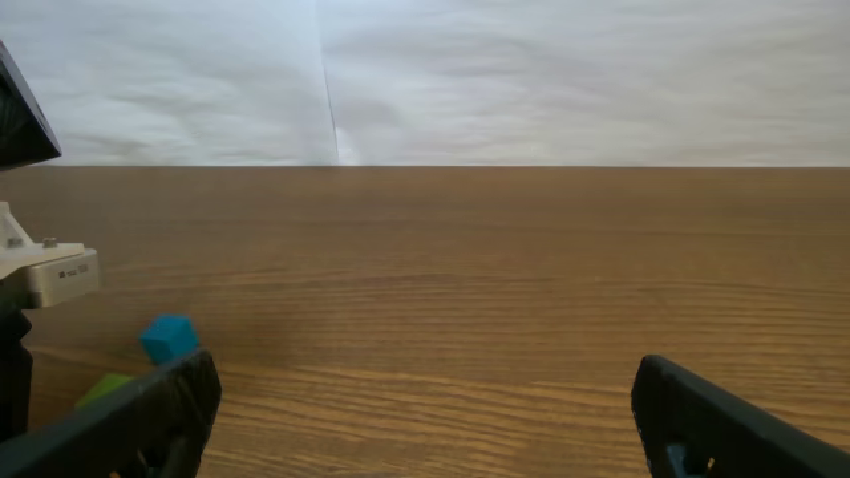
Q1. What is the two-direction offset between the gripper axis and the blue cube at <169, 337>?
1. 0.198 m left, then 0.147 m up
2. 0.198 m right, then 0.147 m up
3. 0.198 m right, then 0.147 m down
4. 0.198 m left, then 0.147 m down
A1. 4

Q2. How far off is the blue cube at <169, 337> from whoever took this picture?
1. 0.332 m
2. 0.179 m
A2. 1

